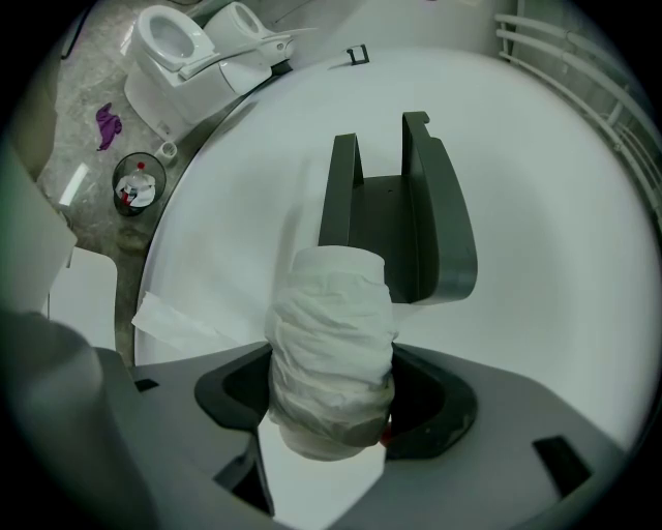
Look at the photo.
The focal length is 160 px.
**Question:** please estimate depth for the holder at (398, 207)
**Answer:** 174 millimeters

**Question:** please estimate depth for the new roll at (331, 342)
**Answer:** 64 millimeters

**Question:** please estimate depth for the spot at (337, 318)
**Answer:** 66 millimeters

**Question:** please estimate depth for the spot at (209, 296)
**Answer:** 242 millimeters

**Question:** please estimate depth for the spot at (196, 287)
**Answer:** 265 millimeters

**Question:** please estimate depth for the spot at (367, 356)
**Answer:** 64 millimeters

